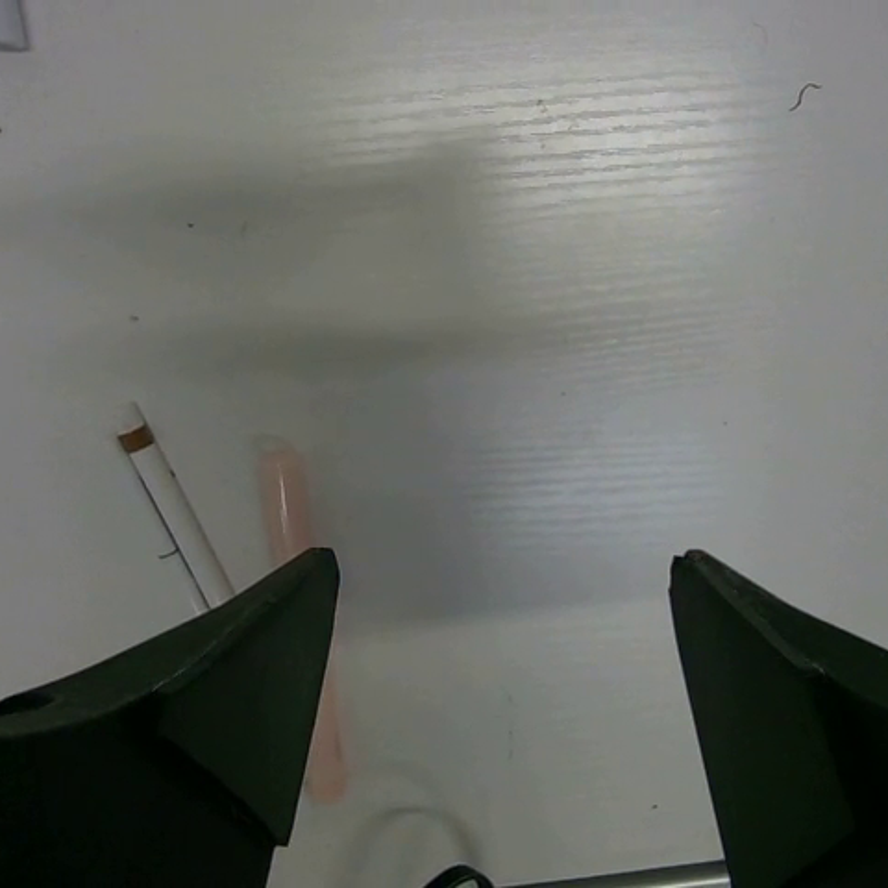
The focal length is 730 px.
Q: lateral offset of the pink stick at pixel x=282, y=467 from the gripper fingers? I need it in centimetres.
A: I'd say 6.8 centimetres left.
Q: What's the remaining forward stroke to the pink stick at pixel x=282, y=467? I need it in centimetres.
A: Something like 6.2 centimetres.
